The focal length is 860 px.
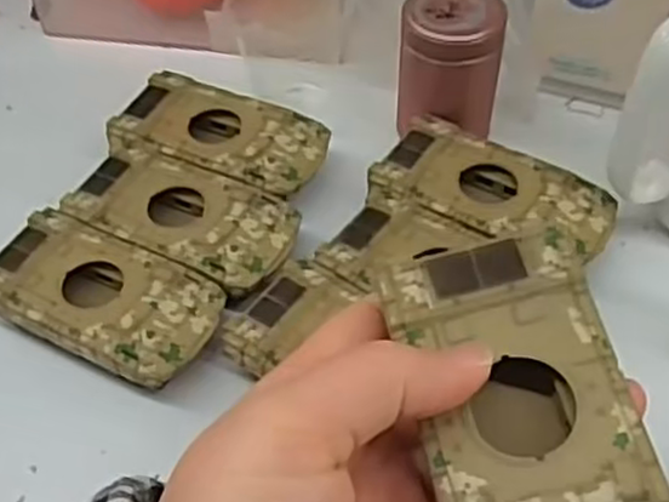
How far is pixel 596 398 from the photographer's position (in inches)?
7.99

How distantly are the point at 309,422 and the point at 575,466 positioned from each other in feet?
0.219

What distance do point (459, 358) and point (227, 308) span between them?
0.504 feet

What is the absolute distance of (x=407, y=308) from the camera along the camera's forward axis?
21.7cm

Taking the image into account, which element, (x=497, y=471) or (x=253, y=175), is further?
(x=253, y=175)

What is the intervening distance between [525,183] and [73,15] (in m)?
0.286

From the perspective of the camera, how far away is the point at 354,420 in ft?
0.588

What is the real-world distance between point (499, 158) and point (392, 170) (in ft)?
0.157

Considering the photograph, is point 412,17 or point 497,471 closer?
point 497,471

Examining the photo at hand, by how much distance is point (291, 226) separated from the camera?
35.9cm

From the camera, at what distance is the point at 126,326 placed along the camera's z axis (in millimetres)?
319

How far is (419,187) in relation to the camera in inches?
14.42

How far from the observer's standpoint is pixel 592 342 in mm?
209

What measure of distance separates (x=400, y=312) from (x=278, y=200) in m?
0.158

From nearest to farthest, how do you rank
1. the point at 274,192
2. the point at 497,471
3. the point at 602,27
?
the point at 497,471, the point at 274,192, the point at 602,27

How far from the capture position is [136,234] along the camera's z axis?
1.150 feet

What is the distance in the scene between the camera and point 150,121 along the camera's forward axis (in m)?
0.398

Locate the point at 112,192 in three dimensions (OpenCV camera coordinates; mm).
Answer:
(-96, -25, 366)

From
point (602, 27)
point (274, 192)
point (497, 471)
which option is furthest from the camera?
point (602, 27)

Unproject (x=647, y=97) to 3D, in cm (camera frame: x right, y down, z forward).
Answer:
(11.3, -5.5, 32.4)

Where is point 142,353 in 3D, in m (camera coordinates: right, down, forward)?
(-0.072, 0.038, 0.312)
